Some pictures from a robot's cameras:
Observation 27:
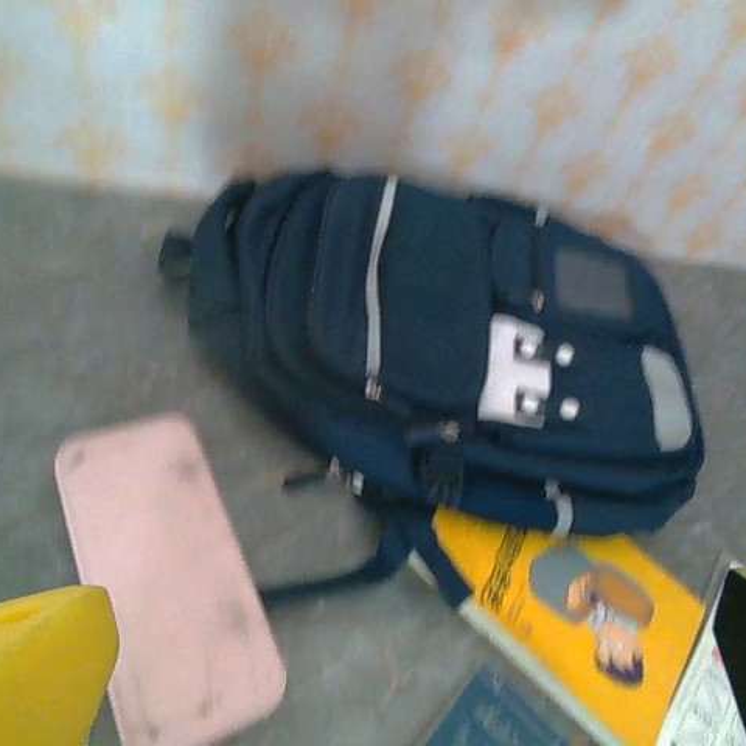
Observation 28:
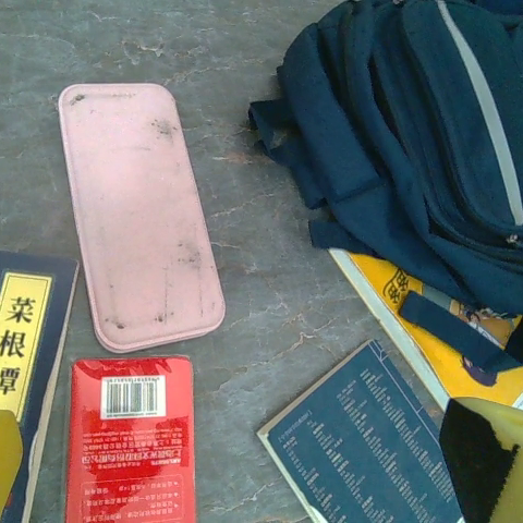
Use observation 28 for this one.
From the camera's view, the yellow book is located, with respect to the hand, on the right.
